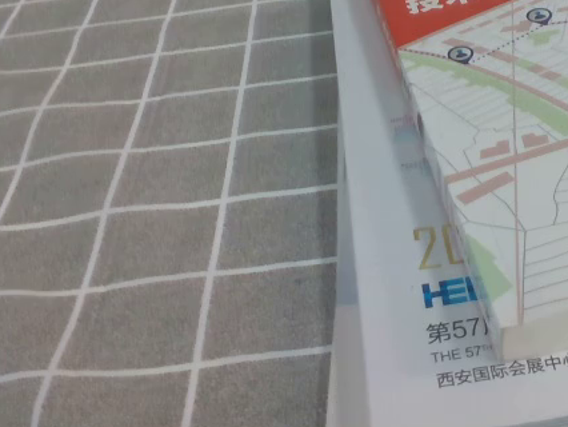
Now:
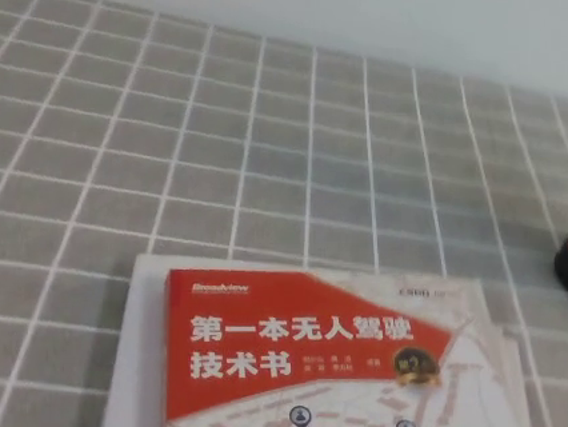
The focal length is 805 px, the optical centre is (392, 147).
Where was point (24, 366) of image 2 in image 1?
[250, 74]
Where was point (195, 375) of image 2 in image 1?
[414, 12]
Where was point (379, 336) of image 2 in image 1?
out of view
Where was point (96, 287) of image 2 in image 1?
[300, 6]
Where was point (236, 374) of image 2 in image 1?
[457, 2]
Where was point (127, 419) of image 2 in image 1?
[360, 74]
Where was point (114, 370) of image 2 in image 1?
[334, 45]
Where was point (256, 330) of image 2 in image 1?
out of view
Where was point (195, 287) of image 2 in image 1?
out of view
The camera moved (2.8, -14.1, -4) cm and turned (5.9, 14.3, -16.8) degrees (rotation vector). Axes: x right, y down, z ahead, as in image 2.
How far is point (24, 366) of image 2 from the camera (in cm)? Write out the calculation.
In image 1: (250, 74)
Lens distortion: small
Without the rotation = (250, 74) rotated by (-5.9, -14.3, 16.8) degrees = (51, 83)
Parallax in y = 83 - 366 = -283 px
Pixels from centre = 83 - 147 = -64 px
Depth = (focal length * move down - pixels from centre * move ahead) / parallax = (805 * (-14.1) - (-64) * (-4)) / (-283) = (-11350.5 - 256) / (-283) = -11606.5 / (-283) = 41.0 cm
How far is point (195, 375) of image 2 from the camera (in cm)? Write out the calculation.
In image 1: (414, 12)
Lens distortion: small
Without the rotation = (414, 12) rotated by (-5.9, -14.3, 16.8) degrees = (241, 76)
Parallax in y = 76 - 375 = -299 px
Pixels from centre = 76 - 147 = -71 px
Depth = (focal length * move down - pixels from centre * move ahead) / parallax = (805 * (-14.1) - (-71) * (-4)) / (-299) = (-11350.5 - 284) / (-299) = -11634.5 / (-299) = 38.9 cm
